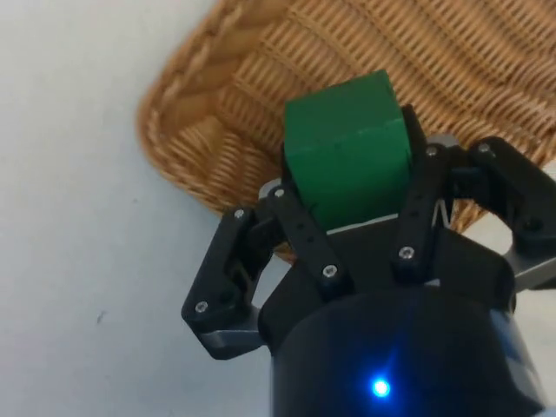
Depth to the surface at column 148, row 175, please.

I'd say 364 millimetres.

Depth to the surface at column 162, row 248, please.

I'd say 396 millimetres.

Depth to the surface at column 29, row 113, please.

I'd say 340 millimetres.

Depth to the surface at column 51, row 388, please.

I'd say 472 millimetres.

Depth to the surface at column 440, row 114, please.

I'd say 327 millimetres.

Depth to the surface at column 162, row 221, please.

I'd say 383 millimetres.

